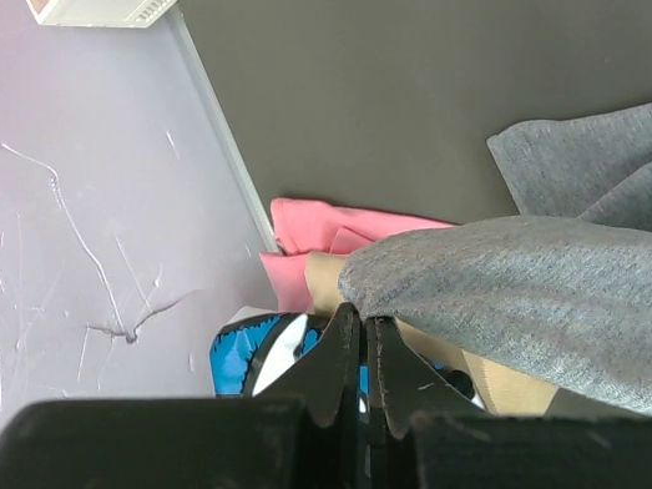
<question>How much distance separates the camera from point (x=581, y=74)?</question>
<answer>Approx. 24.3 cm.</answer>
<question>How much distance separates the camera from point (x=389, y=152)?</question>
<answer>Approx. 32.5 cm.</answer>
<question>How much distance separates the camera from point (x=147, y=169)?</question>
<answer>Approx. 42.3 cm.</answer>
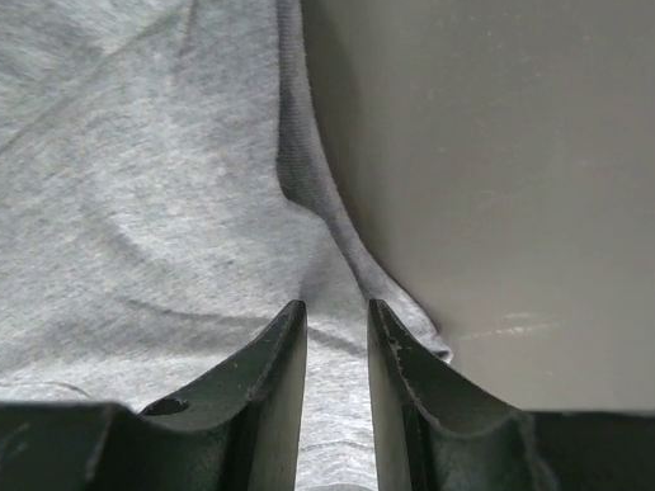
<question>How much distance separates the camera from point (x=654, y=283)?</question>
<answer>Approx. 15.1 cm.</answer>
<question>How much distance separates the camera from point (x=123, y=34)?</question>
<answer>Approx. 10.9 cm.</answer>
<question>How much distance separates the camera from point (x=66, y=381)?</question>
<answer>Approx. 16.5 cm.</answer>
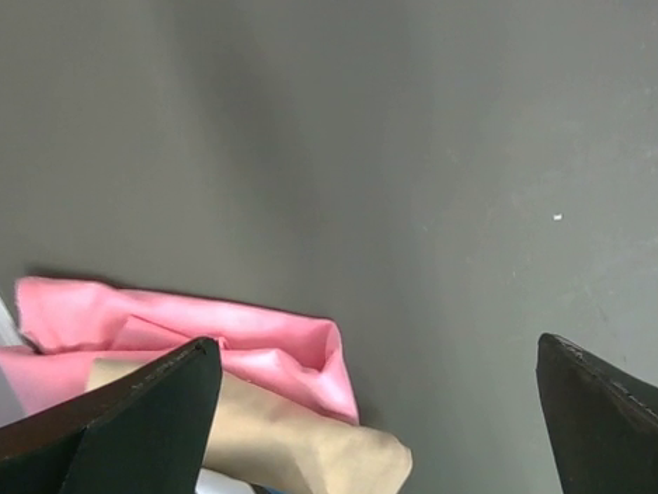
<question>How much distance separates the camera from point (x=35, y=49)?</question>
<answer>Approx. 28.5 cm.</answer>
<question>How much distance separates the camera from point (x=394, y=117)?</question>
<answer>Approx. 27.0 cm.</answer>
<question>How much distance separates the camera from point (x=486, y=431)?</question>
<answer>Approx. 32.1 cm.</answer>
